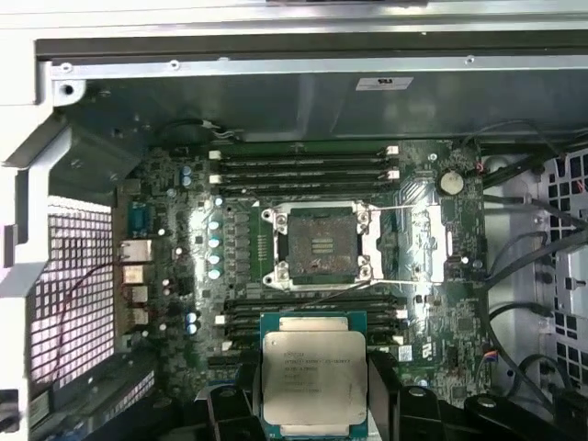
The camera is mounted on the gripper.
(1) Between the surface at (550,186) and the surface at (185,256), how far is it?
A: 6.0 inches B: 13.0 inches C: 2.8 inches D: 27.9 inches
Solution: B: 13.0 inches
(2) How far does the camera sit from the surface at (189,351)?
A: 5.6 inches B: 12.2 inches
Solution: B: 12.2 inches
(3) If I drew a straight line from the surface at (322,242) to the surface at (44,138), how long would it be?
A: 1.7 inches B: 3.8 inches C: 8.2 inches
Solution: C: 8.2 inches
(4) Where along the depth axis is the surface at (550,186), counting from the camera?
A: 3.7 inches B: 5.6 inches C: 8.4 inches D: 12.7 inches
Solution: D: 12.7 inches
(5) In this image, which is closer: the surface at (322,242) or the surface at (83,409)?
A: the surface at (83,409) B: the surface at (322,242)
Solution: A: the surface at (83,409)
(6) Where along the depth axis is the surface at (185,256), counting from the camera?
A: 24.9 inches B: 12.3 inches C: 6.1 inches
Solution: B: 12.3 inches
